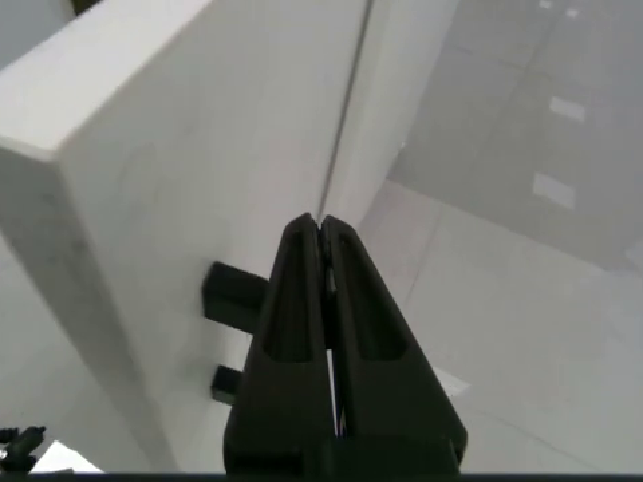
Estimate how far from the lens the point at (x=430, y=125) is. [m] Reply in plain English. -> In camera coordinates, the point at (x=430, y=125) has a depth of 1.097 m.
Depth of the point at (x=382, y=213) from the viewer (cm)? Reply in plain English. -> Seen from the camera, the point at (x=382, y=213) lies at a depth of 113.3 cm.
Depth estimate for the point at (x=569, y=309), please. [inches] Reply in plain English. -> The point at (x=569, y=309) is at a depth of 40.1 in.
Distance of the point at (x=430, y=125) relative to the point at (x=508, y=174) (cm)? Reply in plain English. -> The point at (x=430, y=125) lies at a distance from the point at (x=508, y=174) of about 22.6 cm.
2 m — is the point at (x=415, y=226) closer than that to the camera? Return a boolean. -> True
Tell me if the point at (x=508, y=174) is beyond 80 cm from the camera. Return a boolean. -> True
